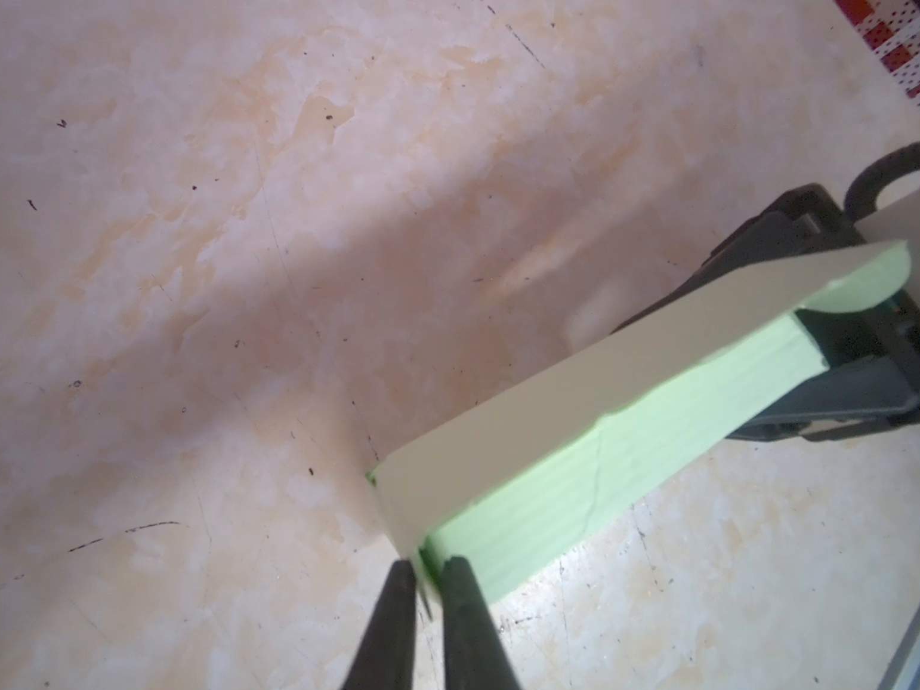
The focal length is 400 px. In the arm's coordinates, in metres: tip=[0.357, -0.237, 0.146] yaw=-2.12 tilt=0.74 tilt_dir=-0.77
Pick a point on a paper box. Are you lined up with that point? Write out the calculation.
Paper box: at (561, 484)
Where the gripper would land if it went straight down: (378, 518)
Error right in the picture ~ 0.038 m
Error up in the picture ~ 0.021 m
Picture right, in the arm's axes = (cos(yaw), sin(yaw)) = (cos(-2.12), sin(-2.12)) = (-0.522, -0.853)
Picture up, in the arm's axes = (-sin(yaw), cos(yaw)) = (0.853, -0.522)
Move = error right * picture right + error up * picture up = 0.038 * (-0.522, -0.853) + 0.021 * (0.853, -0.522) = (-0.002, -0.043) m
New position = tip + move = (0.357, -0.237) + (-0.002, -0.043) = (0.355, -0.280) m
Distance to move = sqrt((-0.002)**2 + (-0.043)**2) = 0.043 m
Lined up (within 0.02 m)? 0.043 >= 0.02, so no
